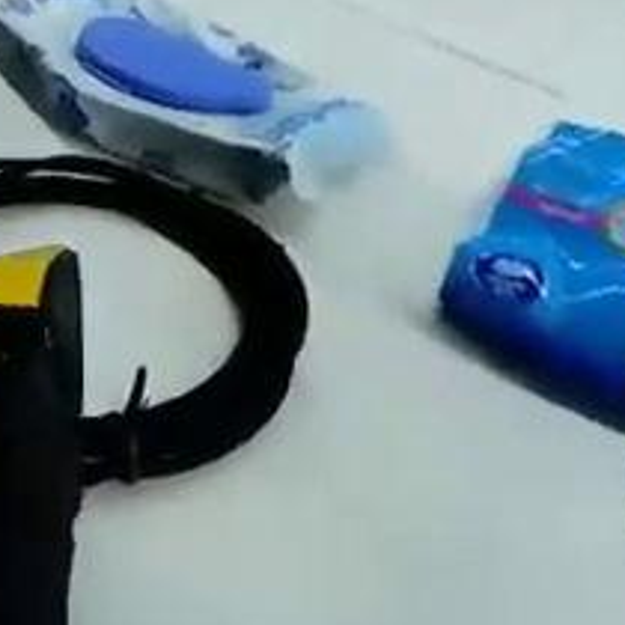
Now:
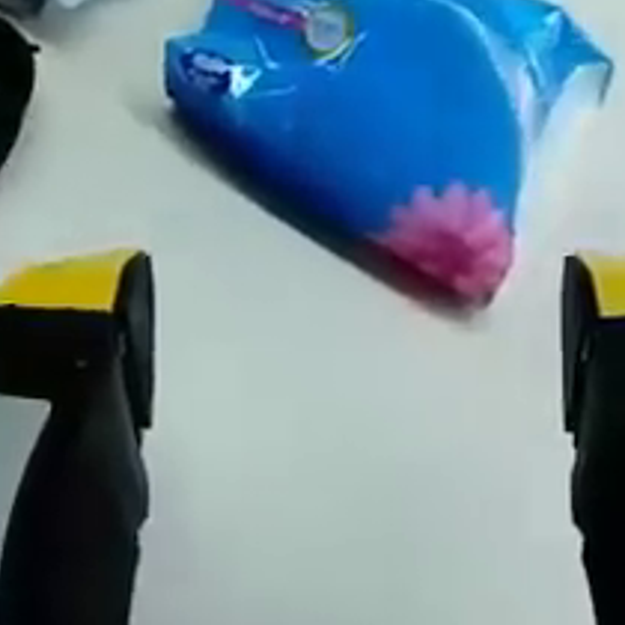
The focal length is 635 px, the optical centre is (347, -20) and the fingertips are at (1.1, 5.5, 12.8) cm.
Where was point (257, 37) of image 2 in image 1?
[550, 236]
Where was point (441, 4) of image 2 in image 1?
out of view
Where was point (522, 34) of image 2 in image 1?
out of view
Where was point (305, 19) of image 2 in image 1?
[605, 217]
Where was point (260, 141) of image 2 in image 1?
[580, 346]
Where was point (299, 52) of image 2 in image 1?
[603, 250]
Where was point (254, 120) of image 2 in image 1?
[572, 324]
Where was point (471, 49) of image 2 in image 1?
out of view
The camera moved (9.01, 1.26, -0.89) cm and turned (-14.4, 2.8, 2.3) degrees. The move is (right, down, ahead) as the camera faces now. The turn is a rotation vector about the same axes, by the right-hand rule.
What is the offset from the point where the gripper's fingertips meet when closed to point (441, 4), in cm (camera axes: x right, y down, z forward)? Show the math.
In image 1: out of view, so can't triangulate
Estimated depth: about 18.9 cm
Right of the camera = (x - centre x) * depth / focal length = (441 - 347) * 18.9 / 635 = 2.8 cm
Down from the camera = (y - centre y) * depth / focal length = (4 - (-20)) * 18.9 / 635 = 0.7 cm
Offset = (right, down, depth) - fingertips = (2.8, 0.7, 18.9) - (1.1, 5.5, 12.8) = (1.7, -4.8, 6.1) cm
Between the fingers? no
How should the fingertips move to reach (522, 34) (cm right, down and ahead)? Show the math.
In image 1: out of view, so can't triangulate
Estimated depth: about 18.7 cm
Right of the camera = (x - centre x) * depth / focal length = (522 - 347) * 18.7 / 635 = 5.2 cm
Down from the camera = (y - centre y) * depth / focal length = (34 - (-20)) * 18.7 / 635 = 1.6 cm
Offset = (right, down, depth) - fingertips = (5.2, 1.6, 18.7) - (1.1, 5.5, 12.8) = (4.1, -3.9, 5.9) cm
Between the fingers? no
